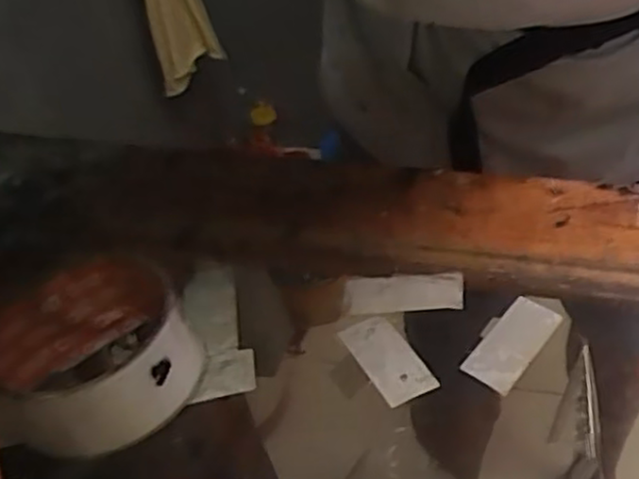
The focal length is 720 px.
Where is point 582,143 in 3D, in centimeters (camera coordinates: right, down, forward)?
(21.0, -7.6, 54.5)

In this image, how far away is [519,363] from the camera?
331 mm

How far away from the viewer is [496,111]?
51.9 cm

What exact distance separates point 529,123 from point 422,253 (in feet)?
0.63

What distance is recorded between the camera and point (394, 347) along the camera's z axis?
1.145ft

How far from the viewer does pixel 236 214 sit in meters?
0.44

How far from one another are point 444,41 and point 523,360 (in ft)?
0.83

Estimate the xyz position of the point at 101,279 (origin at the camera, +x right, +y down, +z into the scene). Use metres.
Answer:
(-0.102, 0.020, 0.370)

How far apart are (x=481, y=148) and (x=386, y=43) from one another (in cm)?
10.9

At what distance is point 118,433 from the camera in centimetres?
33.2

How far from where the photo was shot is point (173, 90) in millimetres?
1539

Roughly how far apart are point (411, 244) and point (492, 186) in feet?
0.23

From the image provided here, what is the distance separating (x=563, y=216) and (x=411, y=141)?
19.0 centimetres

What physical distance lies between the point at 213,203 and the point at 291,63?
113.9 centimetres

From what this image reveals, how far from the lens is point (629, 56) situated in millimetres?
444

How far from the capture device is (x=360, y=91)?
1.911 ft

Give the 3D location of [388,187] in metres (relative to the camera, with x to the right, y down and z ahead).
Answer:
(0.045, -0.032, 0.444)

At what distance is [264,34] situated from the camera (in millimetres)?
1540
